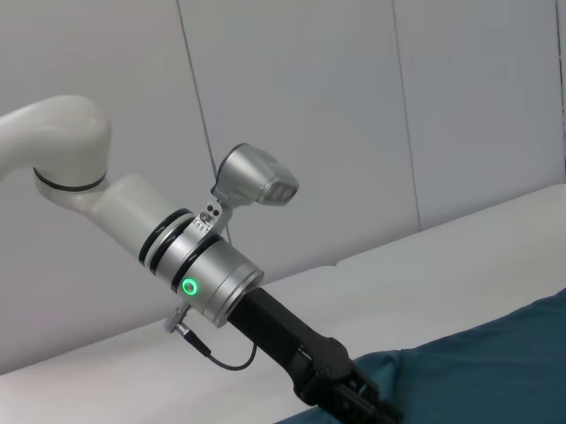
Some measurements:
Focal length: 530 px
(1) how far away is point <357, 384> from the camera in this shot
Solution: 17.6 in
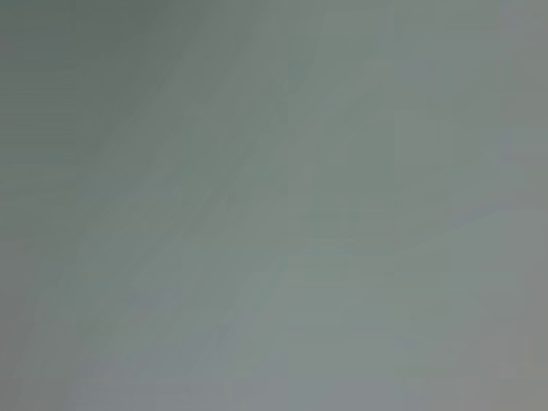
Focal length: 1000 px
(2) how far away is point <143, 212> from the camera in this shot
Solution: 19.9 in
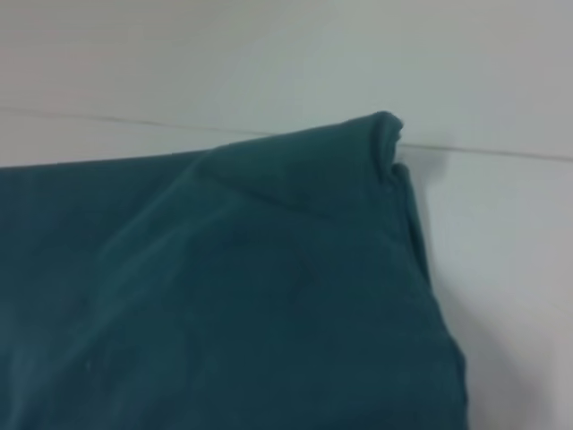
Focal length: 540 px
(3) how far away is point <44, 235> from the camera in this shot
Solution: 12.4 in
